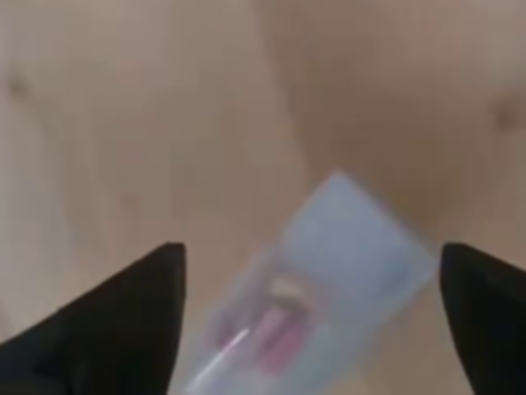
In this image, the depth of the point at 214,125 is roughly 133 millimetres.
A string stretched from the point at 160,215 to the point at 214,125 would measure 28 millimetres.
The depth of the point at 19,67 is 135 millimetres.
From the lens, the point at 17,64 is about 134 millimetres away.
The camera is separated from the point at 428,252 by 137 millimetres.
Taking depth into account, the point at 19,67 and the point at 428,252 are 113 millimetres apart.
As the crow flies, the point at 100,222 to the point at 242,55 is 58 millimetres.
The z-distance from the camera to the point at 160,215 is 142 millimetres.
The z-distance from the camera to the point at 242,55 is 127 millimetres.
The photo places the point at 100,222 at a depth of 144 millimetres.
